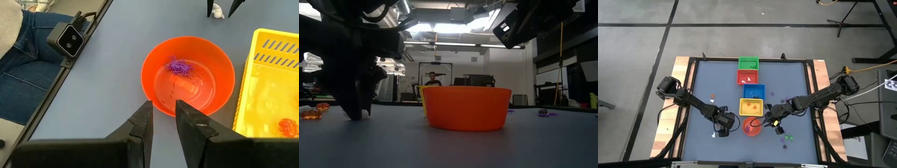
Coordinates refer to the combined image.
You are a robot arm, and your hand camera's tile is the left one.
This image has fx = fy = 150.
The purple spider trinket at (180, 67) has a depth from the camera of 24.1 centimeters.
Comparing pixel (194, 119) and pixel (120, 116), the smaller distance from the camera belongs to pixel (194, 119).
Of pixel (183, 62) and pixel (142, 25), the lower depth value goes to pixel (183, 62).
